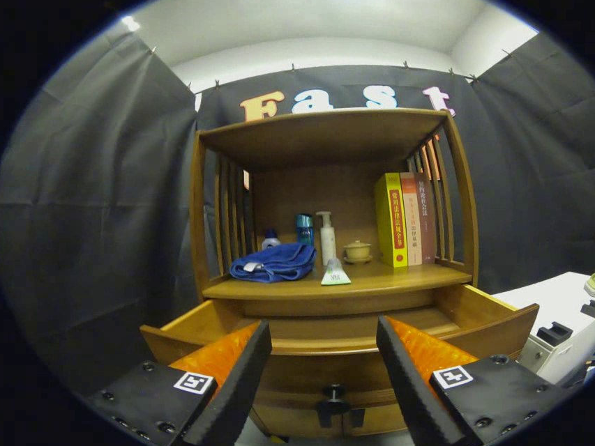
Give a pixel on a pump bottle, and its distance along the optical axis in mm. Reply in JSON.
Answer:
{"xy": [326, 236], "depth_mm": 686}

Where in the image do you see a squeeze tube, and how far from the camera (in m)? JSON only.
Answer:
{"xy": [335, 273], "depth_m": 0.474}

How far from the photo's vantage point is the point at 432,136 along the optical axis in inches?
19.59

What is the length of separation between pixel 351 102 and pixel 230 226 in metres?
1.070

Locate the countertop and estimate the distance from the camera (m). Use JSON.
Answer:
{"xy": [385, 275], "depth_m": 0.474}

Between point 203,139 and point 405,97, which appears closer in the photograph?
point 203,139

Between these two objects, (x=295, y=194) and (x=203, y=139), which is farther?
(x=295, y=194)

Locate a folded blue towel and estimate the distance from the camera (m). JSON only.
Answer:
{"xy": [275, 262], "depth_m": 0.513}

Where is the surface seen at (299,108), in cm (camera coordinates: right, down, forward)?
(-0.6, -76.3, 117.1)

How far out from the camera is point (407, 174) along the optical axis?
54.8 centimetres

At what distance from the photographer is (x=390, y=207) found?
550 mm

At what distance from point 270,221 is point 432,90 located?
4.515ft

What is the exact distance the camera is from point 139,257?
75.3 centimetres

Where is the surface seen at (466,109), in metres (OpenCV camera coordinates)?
(1.025, -0.856, 0.969)

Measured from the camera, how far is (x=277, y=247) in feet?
1.877

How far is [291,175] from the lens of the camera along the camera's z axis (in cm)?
77.7

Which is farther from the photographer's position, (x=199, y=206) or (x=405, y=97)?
(x=405, y=97)

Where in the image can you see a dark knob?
[333, 394]

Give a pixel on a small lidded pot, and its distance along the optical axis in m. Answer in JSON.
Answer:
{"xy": [357, 251], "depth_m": 0.650}

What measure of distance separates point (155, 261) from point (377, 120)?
983mm

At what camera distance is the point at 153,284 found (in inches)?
31.12

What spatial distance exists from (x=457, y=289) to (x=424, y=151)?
491 millimetres

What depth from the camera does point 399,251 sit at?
535mm
